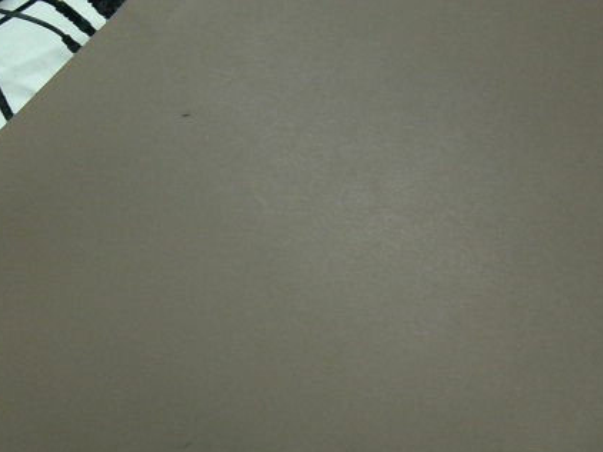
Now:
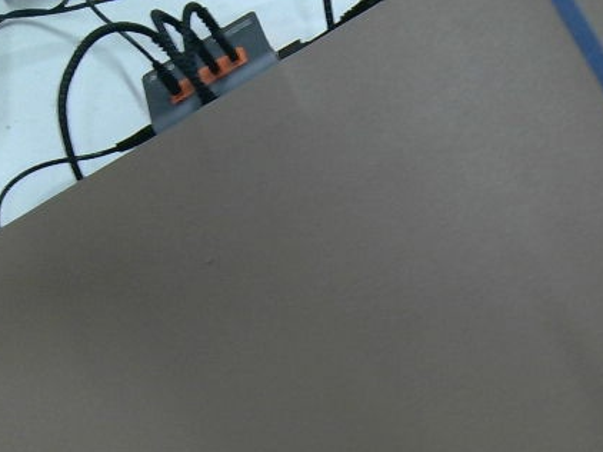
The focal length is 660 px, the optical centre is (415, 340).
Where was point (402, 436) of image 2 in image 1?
[455, 169]
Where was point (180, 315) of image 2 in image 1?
[174, 171]
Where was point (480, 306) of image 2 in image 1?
[479, 32]
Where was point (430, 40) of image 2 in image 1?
out of view
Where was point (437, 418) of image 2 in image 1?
[483, 137]
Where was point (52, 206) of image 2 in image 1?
[1, 139]
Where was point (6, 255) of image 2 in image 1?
out of view
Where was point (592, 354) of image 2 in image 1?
out of view
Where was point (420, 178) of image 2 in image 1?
out of view
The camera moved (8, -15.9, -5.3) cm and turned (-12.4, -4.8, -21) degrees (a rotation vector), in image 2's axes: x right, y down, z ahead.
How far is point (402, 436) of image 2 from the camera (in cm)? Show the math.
In image 1: (455, 169)
Lens distortion: small
With the camera's turn undone = (455, 169) rotated by (12.4, 4.8, 21) degrees = (608, 45)
Disparity in y = 45 − 436 = -391 px
Pixels from centre = 45 − 340 = -295 px
Depth = (focal length × move down − pixels from centre × move ahead) / disparity = (660 × (-15.9) − (-295) × (-5.3)) / (-391) = (-10494 − 1563.5) / (-391) = -12057.5 / (-391) = 30.8 cm
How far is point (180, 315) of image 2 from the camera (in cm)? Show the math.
In image 1: (174, 171)
Lens distortion: small
With the camera's turn undone = (174, 171) rotated by (12.4, 4.8, 21) degrees = (322, -57)
Disparity in y = -57 − 315 = -372 px
Pixels from centre = -57 − 340 = -397 px
Depth = (focal length × move down − pixels from centre × move ahead) / disparity = (660 × (-15.9) − (-397) × (-5.3)) / (-372) = (-10494 − 2104.1) / (-372) = -12598.1 / (-372) = 33.9 cm
